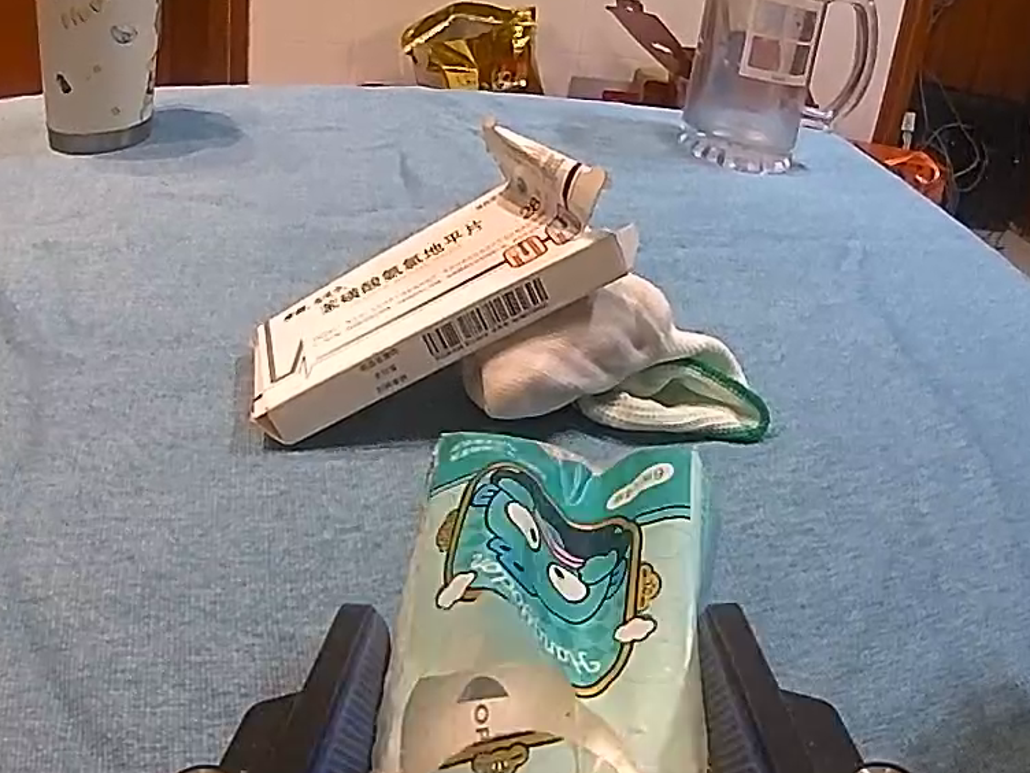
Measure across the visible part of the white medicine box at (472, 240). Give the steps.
Physical size ~ 12.0 cm
Endpoints: (252, 353), (605, 173)
Apparent size = sqrt((605 - 252)**2 + (353 - 173)**2) = 396 px
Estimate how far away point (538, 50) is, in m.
2.060
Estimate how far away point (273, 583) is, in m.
0.192
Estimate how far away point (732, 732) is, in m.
0.094
